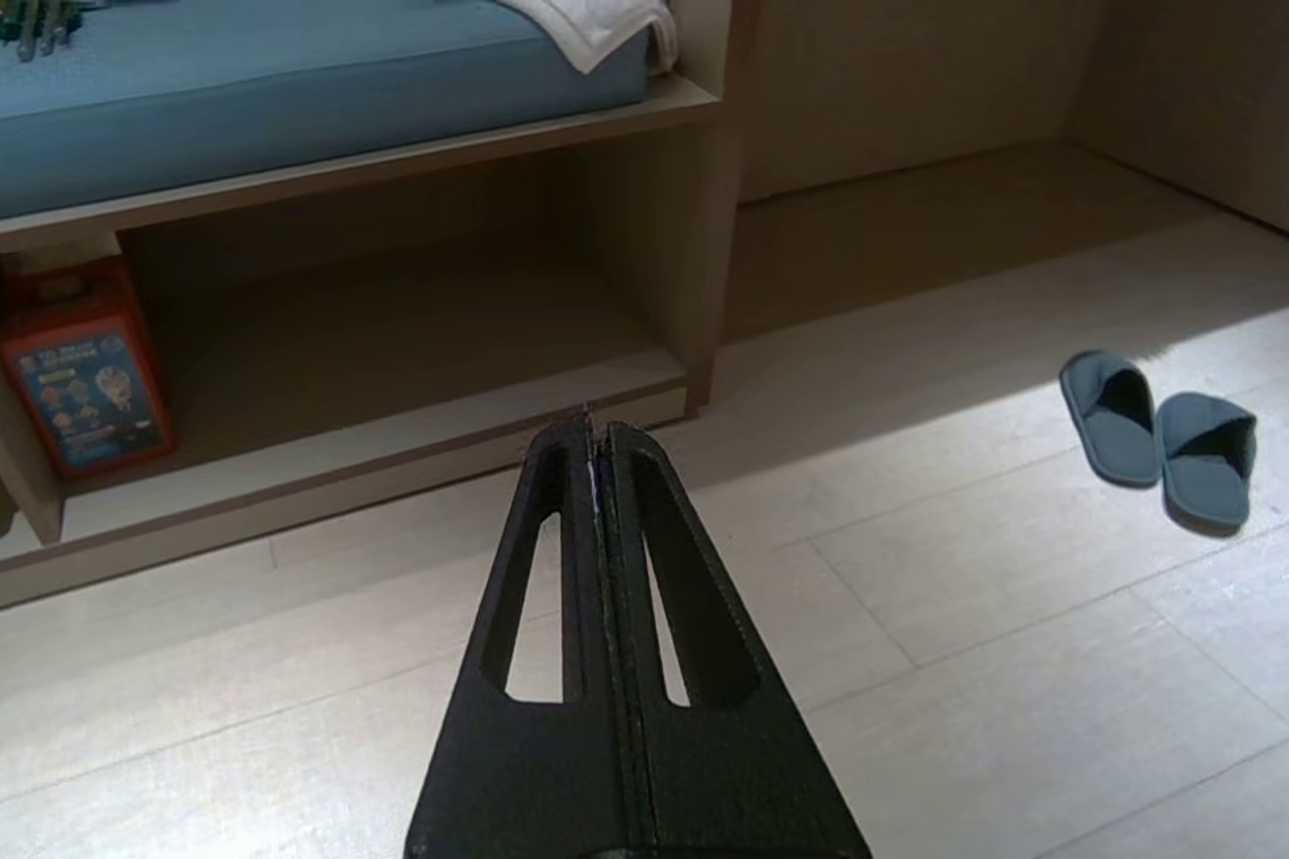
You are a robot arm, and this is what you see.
- Can you estimate how wide the slipper @ (x=1104, y=386) actually is?
1: 9.9 centimetres 2: 16.4 centimetres
- 1: 9.9 centimetres
- What is the direct line distance between the red box @ (x=75, y=350) and the blue cushion @ (x=204, y=90)?
1: 66.4 centimetres 2: 34.2 centimetres 3: 251.5 centimetres 4: 129.3 centimetres
- 2: 34.2 centimetres
- Quick one: depth of the red box @ (x=75, y=350)?
1: 276.9 centimetres 2: 191.7 centimetres 3: 91.9 centimetres 4: 132.7 centimetres
- 3: 91.9 centimetres
